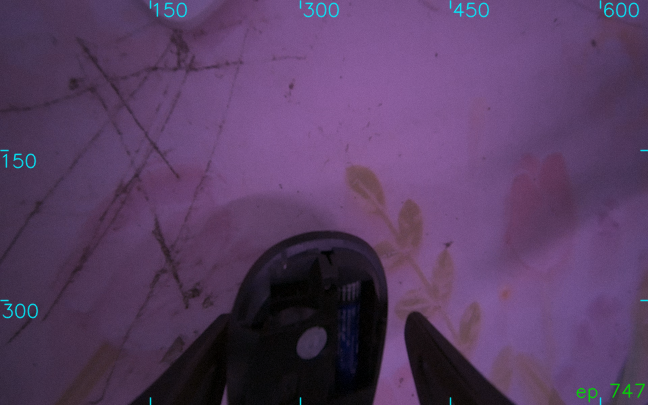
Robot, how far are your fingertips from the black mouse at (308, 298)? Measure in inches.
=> 1.2 inches
